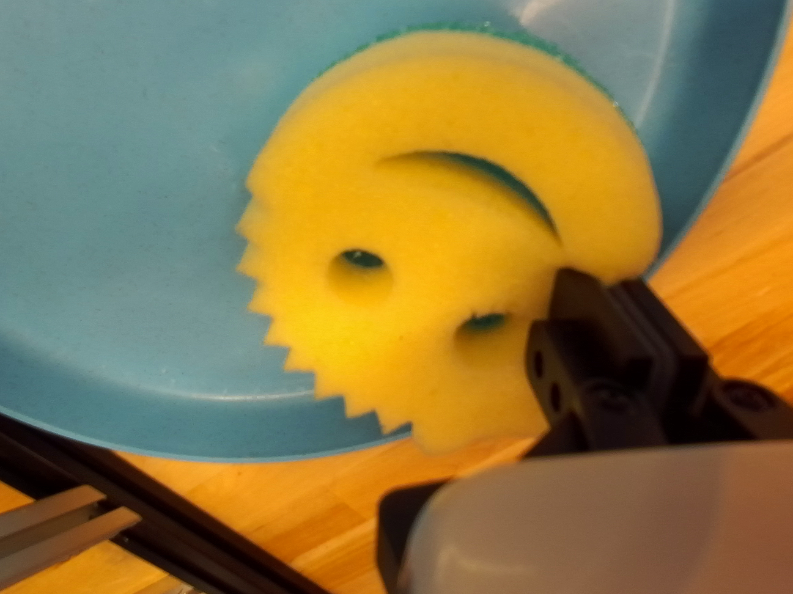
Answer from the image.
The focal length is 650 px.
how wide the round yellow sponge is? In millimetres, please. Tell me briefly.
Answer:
74 millimetres
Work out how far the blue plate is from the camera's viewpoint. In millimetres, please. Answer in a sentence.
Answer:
I'd estimate 187 millimetres.
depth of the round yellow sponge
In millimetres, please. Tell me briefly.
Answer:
Maybe 146 millimetres.
